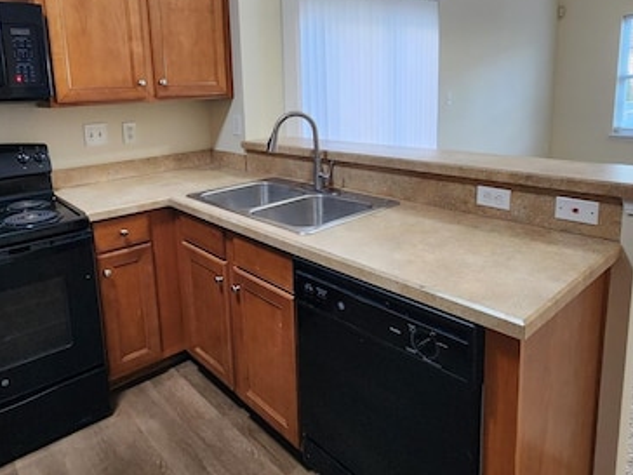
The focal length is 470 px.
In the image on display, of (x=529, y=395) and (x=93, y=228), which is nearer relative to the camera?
(x=529, y=395)

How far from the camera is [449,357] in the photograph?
4.01 feet

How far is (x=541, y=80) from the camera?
20.4ft

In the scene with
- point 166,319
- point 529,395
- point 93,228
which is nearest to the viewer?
point 529,395

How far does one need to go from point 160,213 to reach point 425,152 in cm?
121

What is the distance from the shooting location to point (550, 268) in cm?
132

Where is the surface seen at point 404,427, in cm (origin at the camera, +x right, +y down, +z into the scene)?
(22, 50, 141)

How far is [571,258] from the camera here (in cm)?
138

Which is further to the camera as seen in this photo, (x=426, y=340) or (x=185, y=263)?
(x=185, y=263)

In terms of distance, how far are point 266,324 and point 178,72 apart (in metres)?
1.35

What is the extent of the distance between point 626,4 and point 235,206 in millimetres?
6235

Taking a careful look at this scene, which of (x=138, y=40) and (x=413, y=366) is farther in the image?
(x=138, y=40)

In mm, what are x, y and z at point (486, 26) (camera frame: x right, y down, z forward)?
(1761, -2239, 4932)

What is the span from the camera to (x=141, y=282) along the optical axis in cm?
213

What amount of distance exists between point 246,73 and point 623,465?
2229mm

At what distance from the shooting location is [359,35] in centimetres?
346

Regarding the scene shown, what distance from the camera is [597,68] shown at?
624 cm

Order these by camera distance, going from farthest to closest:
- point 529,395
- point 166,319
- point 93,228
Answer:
point 166,319 → point 93,228 → point 529,395

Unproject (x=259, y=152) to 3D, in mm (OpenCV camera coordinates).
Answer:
(-319, -473, 2506)

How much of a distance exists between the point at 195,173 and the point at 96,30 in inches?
37.5

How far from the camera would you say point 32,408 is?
1.83 metres

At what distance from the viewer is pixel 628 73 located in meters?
6.14

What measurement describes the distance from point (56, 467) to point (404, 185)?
174 cm
